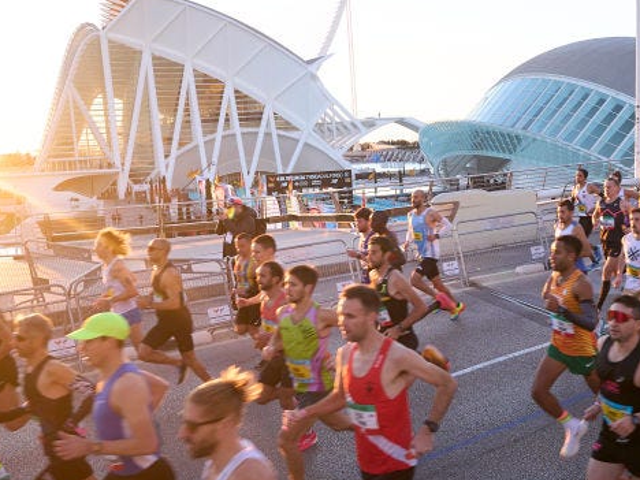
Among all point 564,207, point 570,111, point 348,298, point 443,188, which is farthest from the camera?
point 570,111

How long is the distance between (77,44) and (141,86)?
7466 millimetres

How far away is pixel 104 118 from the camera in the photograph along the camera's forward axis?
2361 inches

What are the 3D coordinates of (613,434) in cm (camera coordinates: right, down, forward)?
(177, 118, 409)

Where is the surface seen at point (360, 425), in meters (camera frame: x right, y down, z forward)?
(0.24, 1.06, 4.08)

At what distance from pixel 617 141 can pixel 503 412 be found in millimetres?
34641

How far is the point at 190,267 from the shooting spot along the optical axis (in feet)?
49.0

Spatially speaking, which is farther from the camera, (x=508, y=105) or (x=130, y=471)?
(x=508, y=105)

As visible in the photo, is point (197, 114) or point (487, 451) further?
point (197, 114)

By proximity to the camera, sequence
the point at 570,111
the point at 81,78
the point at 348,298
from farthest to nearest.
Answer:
the point at 81,78, the point at 570,111, the point at 348,298

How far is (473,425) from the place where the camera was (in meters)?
6.82

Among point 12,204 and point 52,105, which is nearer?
point 12,204

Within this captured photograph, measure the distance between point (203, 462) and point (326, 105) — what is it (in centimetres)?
4463

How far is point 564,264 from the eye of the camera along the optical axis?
5786 millimetres

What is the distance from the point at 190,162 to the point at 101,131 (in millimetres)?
8497

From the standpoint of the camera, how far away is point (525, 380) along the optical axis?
796 cm

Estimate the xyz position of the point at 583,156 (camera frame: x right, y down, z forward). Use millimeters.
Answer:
(14624, -4654, 37774)

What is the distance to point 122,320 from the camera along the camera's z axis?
13.9 feet

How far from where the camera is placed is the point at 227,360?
996 cm

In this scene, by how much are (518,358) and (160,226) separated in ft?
29.4

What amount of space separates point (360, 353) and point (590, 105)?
133ft

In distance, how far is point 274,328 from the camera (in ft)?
19.7

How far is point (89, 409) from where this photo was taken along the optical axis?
15.9 feet
